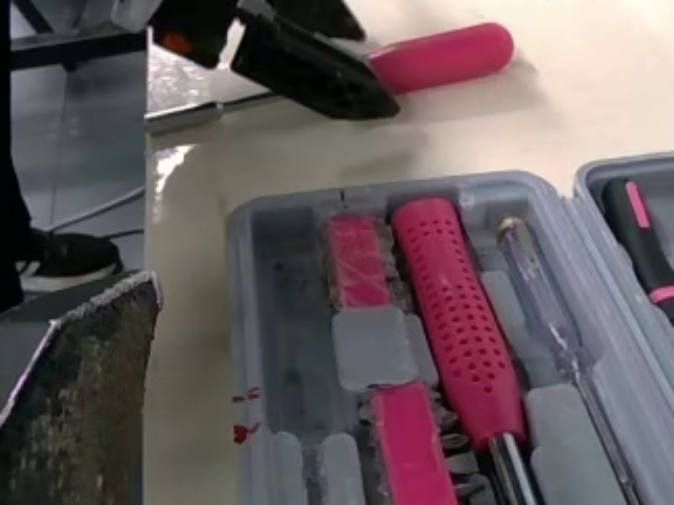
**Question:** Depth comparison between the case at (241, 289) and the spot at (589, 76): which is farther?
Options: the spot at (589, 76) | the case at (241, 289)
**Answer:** the spot at (589, 76)

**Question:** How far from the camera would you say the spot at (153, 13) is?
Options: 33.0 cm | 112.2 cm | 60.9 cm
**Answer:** 33.0 cm

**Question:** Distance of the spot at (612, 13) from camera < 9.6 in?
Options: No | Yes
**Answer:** No

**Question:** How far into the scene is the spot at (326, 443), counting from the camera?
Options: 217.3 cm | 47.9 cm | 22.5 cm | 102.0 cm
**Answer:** 22.5 cm

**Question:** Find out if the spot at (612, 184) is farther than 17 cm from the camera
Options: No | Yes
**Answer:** Yes

